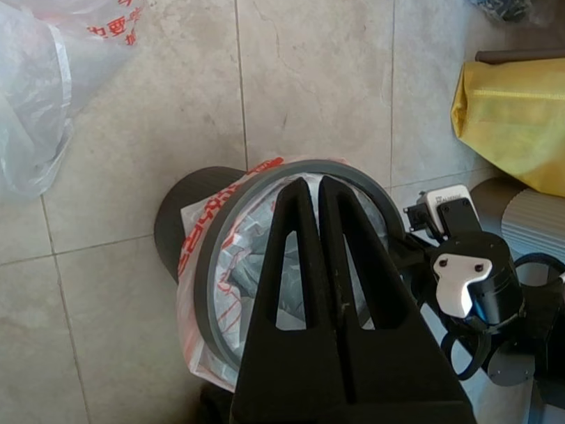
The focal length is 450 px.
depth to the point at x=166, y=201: 67.9 cm
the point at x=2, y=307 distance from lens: 62.0 cm
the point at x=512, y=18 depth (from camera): 87.0 cm
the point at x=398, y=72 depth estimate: 83.1 cm
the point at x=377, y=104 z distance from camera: 82.5 cm
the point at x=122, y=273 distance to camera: 68.6 cm
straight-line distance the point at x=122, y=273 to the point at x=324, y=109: 42.8 cm
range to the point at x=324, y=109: 78.0 cm
